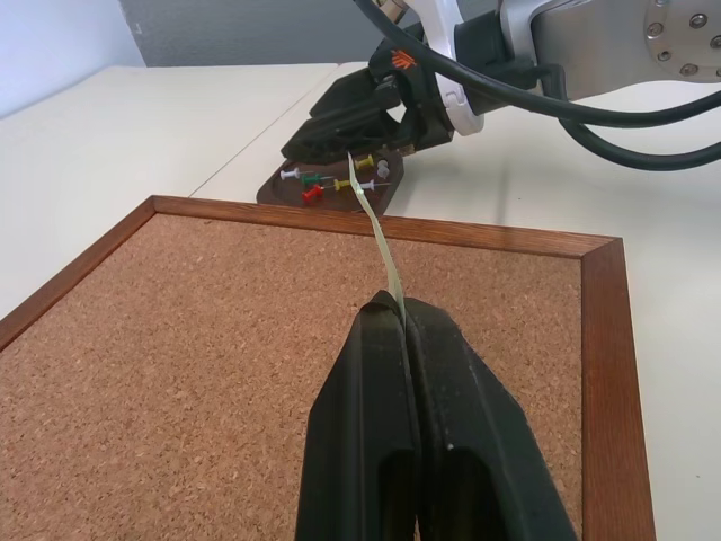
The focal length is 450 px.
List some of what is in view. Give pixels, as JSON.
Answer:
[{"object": "note", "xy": [381, 230]}]

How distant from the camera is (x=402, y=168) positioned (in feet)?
1.015

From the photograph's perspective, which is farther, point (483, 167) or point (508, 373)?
point (483, 167)

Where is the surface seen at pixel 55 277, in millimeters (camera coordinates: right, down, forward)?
(-175, 2, 251)

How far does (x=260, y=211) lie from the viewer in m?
0.274

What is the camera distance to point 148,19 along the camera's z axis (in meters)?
0.749

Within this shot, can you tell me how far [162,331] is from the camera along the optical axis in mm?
208

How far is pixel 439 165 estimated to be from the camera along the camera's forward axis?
12.45 inches

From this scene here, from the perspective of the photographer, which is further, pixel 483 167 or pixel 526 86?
pixel 483 167

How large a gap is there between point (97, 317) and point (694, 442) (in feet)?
0.865

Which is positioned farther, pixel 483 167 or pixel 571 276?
pixel 483 167

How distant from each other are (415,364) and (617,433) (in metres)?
0.114

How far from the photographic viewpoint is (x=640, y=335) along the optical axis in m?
0.190

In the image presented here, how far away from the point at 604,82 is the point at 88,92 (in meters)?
0.647

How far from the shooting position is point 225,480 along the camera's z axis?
15.0 centimetres

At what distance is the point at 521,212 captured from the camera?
0.262 meters

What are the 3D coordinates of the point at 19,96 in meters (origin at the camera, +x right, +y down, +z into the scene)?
(-0.464, -0.242, 0.594)

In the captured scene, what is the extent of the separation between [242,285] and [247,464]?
0.097m
